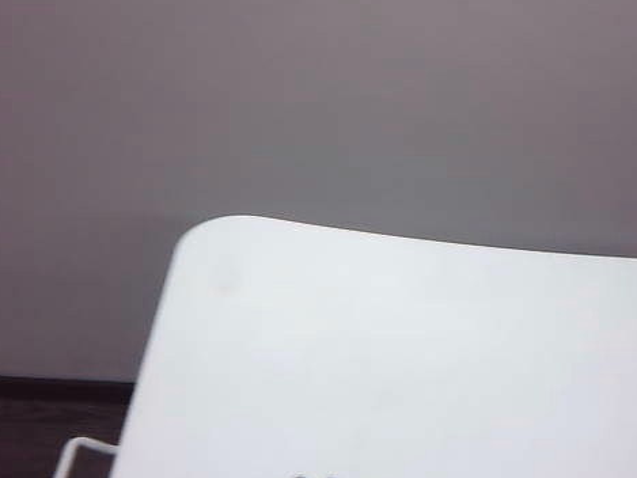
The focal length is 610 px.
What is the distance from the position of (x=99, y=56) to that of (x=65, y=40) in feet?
0.12

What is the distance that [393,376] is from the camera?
1.220 feet

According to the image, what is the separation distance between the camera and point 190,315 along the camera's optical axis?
404mm

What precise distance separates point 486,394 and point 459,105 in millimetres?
465

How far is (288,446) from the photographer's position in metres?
0.33

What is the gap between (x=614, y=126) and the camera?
2.471 ft

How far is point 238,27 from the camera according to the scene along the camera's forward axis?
700 mm

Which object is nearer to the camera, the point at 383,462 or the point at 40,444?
the point at 383,462

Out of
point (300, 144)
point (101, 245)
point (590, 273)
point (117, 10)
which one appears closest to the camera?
point (590, 273)

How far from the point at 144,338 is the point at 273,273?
695 mm

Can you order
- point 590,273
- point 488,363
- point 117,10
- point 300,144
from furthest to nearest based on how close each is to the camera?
point 300,144, point 117,10, point 590,273, point 488,363

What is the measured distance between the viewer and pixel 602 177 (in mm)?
801

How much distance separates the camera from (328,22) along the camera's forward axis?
0.69 meters

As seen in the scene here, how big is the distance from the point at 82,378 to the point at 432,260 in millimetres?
870

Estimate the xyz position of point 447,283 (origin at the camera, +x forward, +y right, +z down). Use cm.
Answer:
(44.6, 9.5, 3.2)

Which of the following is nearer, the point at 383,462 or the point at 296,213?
the point at 383,462

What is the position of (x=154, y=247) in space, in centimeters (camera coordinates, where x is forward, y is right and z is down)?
(92.3, -23.8, 1.3)

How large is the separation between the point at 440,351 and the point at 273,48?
1.481 ft

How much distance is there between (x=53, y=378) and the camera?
1133 mm

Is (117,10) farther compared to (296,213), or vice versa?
(296,213)

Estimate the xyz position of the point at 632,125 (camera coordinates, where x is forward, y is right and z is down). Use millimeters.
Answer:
(750, 393, -143)

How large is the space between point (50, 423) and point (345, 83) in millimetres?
881

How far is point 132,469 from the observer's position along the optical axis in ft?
1.03
